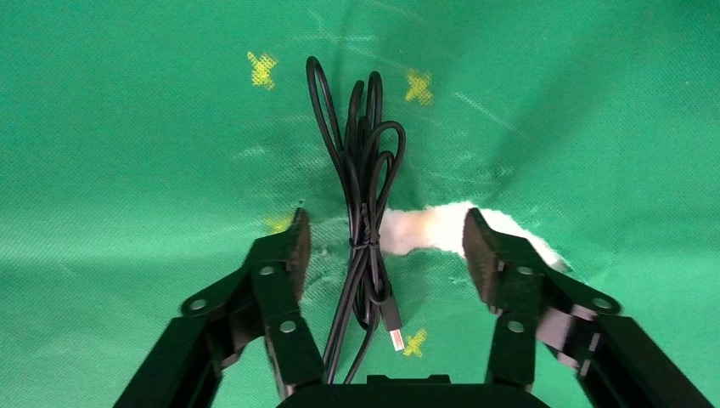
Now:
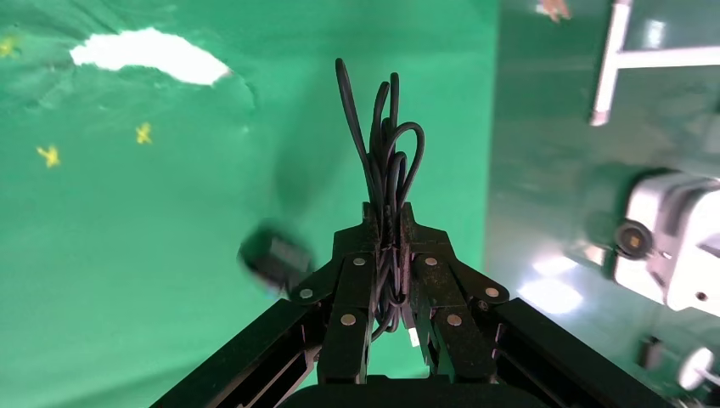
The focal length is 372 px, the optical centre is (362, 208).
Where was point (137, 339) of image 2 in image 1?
out of view
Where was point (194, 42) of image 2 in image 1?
[524, 224]
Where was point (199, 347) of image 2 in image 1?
out of view
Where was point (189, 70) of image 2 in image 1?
hidden
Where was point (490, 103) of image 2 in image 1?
out of view
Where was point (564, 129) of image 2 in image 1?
out of view
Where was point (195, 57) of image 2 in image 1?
hidden
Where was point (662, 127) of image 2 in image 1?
out of view
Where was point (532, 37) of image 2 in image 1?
out of view
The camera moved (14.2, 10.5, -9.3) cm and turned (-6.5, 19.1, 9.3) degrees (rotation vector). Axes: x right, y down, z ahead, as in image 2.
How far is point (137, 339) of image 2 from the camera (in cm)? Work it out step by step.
Match in image 1: out of view, so can't triangulate
Estimated depth ≈ 33.0 cm
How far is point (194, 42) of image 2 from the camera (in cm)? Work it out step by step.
Match in image 1: (524, 224)
Lens distortion: small
Corrected for the turn = (524, 224) rotated by (6.5, -19.1, -9.3) degrees = (389, 167)
Disparity in x = 389 − 194 = 195 px
Pixels from centre = 389 − 362 = 27 px
Depth = (focal length × move right − pixels from centre × move ahead) / disparity = (372 × 14.2 − 27 × (-9.3)) / 195 = (5282.4 − (-251.1)) / 195 = 5533.5 / 195 = 28.4 cm
